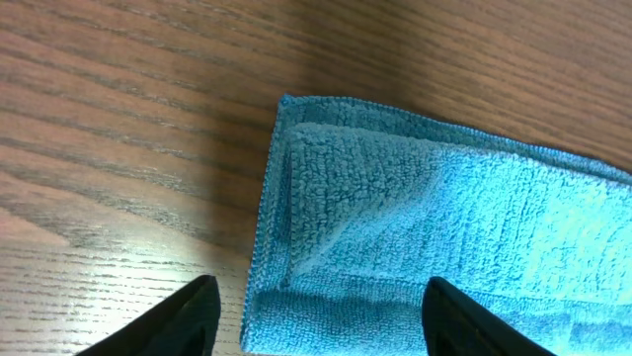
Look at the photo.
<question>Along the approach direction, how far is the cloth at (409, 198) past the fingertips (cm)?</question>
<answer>4</answer>
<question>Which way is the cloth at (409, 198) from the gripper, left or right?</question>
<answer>right</answer>
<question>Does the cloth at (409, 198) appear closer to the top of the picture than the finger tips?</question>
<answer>yes</answer>
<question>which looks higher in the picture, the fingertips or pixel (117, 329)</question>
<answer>the fingertips</answer>
